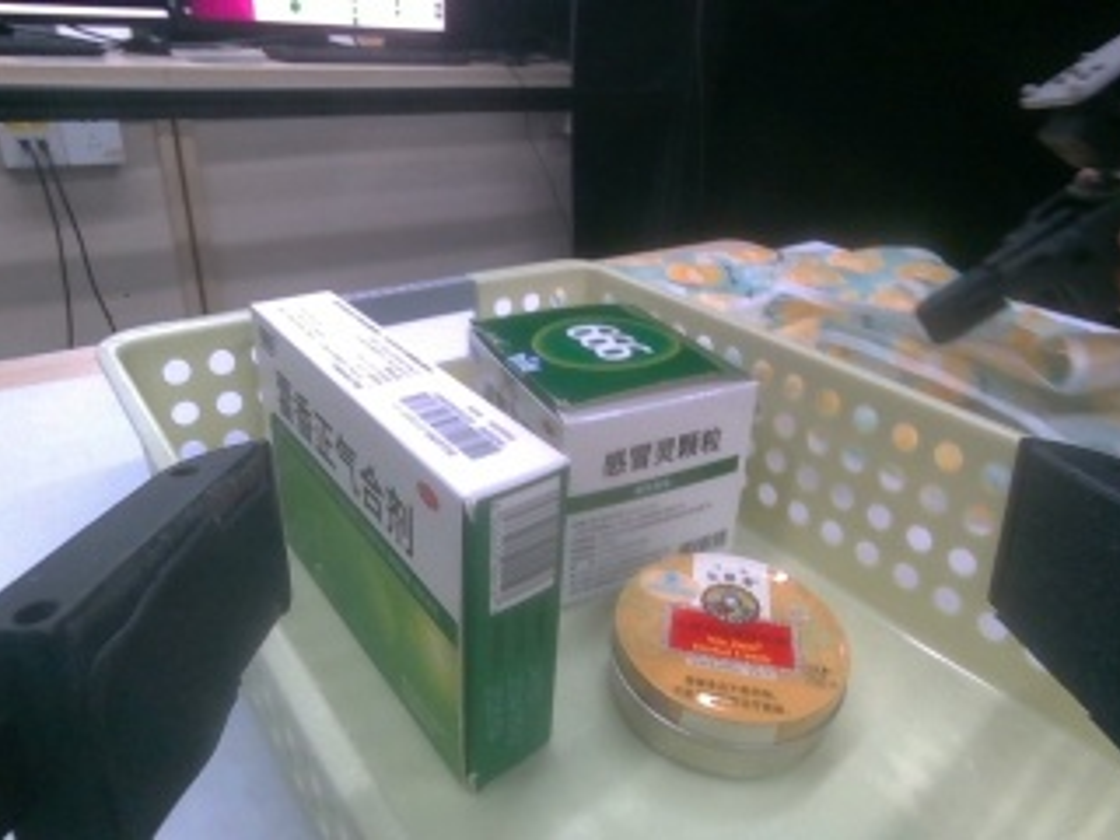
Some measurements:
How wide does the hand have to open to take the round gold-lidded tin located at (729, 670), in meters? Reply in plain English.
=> Width-wise, the round gold-lidded tin located at (729, 670) comes in at 0.066 meters.
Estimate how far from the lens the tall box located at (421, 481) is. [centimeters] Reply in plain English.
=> Seen from the camera, the tall box located at (421, 481) lies at a depth of 17.6 centimeters.
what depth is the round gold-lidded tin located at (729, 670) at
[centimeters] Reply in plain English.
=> The round gold-lidded tin located at (729, 670) lies at roughly 21.3 centimeters from the camera.
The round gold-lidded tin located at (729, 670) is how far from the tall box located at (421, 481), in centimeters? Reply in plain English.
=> From the tall box located at (421, 481) to the round gold-lidded tin located at (729, 670) it is 10.4 centimeters.
